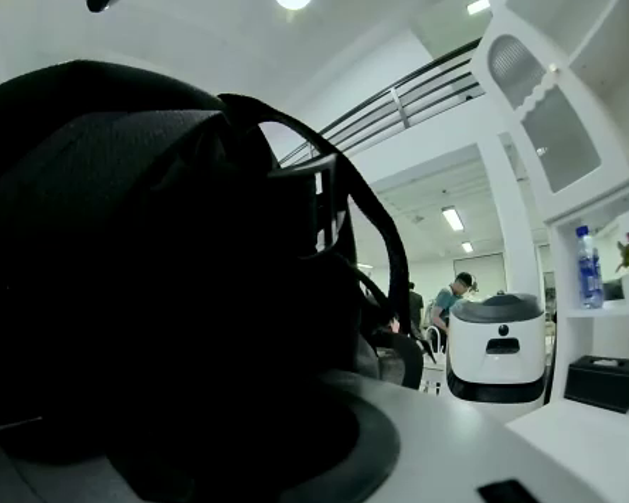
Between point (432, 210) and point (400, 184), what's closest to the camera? point (400, 184)
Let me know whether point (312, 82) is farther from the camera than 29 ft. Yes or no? no
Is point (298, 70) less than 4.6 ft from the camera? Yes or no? no
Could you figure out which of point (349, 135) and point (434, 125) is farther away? point (349, 135)
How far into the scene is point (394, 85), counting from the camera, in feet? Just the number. 8.0
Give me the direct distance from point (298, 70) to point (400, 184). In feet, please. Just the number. 9.5
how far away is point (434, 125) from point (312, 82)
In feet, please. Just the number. 8.9
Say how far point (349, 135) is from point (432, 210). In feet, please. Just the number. 6.1
